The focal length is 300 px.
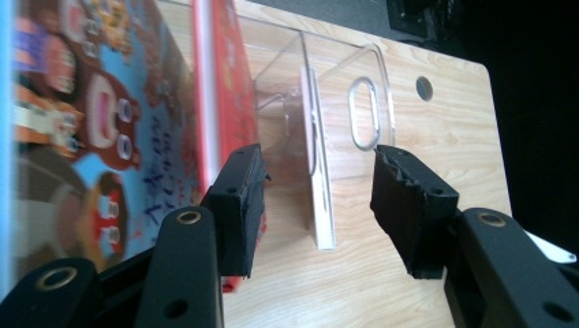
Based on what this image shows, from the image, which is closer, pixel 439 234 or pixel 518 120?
pixel 439 234

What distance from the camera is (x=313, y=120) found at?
28.4 centimetres

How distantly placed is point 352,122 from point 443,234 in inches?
10.78

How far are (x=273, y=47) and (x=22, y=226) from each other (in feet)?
0.922

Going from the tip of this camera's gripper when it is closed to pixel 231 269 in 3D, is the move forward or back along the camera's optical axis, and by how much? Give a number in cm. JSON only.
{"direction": "back", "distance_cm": 2.9}

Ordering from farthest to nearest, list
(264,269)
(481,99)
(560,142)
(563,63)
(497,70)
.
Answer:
1. (497,70)
2. (563,63)
3. (560,142)
4. (481,99)
5. (264,269)

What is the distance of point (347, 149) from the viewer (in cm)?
45.6

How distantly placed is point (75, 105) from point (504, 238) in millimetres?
135

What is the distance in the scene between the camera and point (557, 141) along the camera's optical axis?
977 millimetres

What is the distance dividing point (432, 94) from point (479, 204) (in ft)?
0.821

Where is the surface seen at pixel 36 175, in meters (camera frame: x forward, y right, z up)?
(0.085, -0.073, -0.004)

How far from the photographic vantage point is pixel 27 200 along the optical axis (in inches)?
3.20

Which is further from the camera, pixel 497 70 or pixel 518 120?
pixel 497 70

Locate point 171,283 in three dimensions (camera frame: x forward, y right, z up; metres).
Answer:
(0.053, -0.021, -0.021)

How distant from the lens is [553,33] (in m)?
1.104

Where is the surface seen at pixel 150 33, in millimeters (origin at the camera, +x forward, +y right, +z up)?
(199, -93, 88)

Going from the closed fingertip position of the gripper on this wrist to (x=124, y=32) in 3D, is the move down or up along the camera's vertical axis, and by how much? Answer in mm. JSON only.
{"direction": "up", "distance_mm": 76}

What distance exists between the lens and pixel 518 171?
104.2cm

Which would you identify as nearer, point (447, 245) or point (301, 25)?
point (447, 245)

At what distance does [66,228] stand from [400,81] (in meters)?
0.555

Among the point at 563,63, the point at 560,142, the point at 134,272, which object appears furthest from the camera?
the point at 563,63

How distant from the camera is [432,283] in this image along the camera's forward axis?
507 millimetres

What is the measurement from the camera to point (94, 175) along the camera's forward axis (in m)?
0.115

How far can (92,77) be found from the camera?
117 mm

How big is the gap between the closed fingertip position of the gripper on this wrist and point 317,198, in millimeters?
167

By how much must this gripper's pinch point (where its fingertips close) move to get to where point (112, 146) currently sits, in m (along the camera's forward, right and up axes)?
(0.018, -0.088, 0.014)

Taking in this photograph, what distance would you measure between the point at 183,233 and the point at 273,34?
264mm
